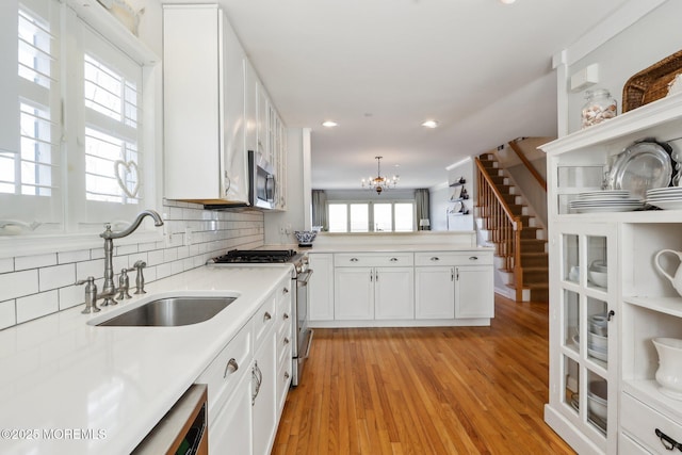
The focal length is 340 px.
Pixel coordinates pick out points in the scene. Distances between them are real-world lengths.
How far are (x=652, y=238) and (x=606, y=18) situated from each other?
1.40 metres

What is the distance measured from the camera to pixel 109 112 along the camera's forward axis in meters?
1.44

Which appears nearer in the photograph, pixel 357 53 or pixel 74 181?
pixel 74 181

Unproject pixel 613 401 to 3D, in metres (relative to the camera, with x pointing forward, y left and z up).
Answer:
(1.46, -1.19, -0.76)

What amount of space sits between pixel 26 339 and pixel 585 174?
245 cm

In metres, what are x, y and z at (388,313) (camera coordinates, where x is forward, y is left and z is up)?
(3.63, -0.51, -0.93)

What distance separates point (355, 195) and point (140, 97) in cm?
1068

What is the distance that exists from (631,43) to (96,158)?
272 centimetres

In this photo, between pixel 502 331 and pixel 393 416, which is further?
pixel 502 331

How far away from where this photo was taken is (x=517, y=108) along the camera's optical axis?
11.9ft

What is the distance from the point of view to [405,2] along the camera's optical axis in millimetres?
1856

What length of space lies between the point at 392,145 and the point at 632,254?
165 inches

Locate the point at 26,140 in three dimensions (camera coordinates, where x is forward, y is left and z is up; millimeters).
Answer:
(1036, 973, 270)

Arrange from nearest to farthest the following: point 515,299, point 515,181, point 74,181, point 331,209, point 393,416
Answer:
point 74,181 → point 393,416 → point 515,299 → point 515,181 → point 331,209

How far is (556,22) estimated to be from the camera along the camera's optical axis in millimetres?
2043

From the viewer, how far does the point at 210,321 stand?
3.32 ft

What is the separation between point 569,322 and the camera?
1.80 meters

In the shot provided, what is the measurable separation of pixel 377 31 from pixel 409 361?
246 centimetres

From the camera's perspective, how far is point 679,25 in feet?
5.17

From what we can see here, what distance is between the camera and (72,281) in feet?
4.01

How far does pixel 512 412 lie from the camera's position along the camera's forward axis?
79.5 inches

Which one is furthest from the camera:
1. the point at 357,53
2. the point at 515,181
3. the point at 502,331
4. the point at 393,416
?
the point at 515,181

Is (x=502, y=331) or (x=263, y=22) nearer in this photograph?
(x=263, y=22)
